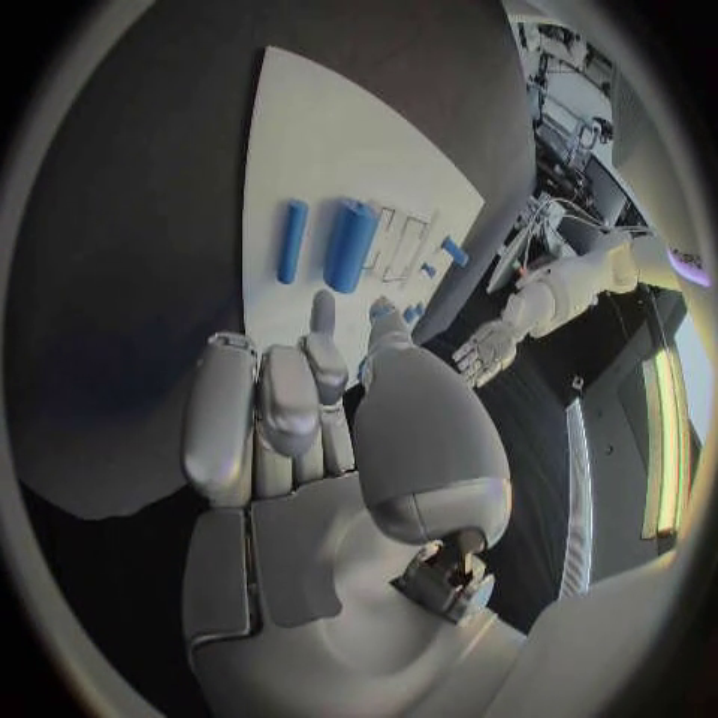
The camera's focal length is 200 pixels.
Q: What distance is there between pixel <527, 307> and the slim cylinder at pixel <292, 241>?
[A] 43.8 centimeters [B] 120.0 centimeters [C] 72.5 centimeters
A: [A] 43.8 centimeters
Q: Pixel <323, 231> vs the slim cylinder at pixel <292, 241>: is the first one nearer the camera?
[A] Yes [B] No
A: [B] No
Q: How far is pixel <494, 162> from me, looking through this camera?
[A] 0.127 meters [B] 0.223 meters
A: [B] 0.223 meters
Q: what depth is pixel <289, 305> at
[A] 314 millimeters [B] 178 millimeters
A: [B] 178 millimeters
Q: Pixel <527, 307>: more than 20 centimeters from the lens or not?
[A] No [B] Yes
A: [B] Yes
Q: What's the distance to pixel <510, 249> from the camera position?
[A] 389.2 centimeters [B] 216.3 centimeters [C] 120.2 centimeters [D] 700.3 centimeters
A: [C] 120.2 centimeters
